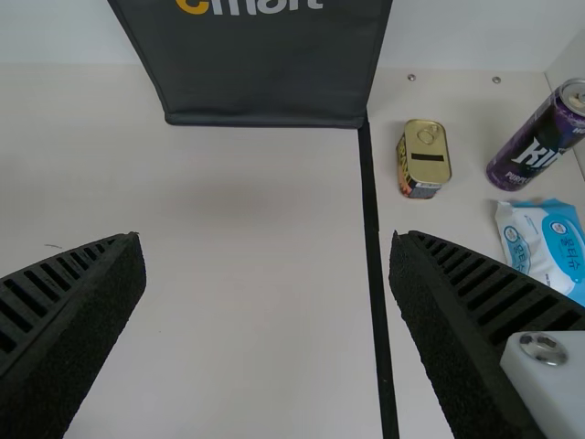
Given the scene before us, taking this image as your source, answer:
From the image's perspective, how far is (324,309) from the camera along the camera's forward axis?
42.7 cm

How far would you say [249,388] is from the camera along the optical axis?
0.390m

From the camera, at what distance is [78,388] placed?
0.076 meters

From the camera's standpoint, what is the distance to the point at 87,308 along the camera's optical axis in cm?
8.0

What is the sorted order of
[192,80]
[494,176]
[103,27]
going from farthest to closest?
[103,27], [494,176], [192,80]

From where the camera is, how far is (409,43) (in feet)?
1.833

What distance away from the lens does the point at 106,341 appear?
8.8cm

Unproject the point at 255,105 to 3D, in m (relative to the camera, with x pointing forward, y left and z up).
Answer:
(0.506, 0.053, 0.160)

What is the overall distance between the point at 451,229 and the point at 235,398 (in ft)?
1.111

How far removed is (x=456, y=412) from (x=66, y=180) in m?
0.554

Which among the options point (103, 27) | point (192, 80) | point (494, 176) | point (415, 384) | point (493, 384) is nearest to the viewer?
point (493, 384)

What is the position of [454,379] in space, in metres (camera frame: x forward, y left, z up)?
(0.072, -0.033, -0.032)

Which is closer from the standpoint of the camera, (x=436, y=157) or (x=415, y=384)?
(x=415, y=384)

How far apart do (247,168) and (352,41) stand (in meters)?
0.211

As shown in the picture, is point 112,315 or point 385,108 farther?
point 385,108

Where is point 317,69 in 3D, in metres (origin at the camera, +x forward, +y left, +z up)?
(0.445, -0.030, 0.187)

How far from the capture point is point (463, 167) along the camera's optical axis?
0.517 meters

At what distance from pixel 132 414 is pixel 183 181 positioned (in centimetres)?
28.6

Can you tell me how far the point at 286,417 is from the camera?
379 millimetres

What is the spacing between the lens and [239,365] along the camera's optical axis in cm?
39.9

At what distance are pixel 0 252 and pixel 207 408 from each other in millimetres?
328

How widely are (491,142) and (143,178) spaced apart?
512 mm

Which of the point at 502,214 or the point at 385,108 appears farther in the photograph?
the point at 385,108
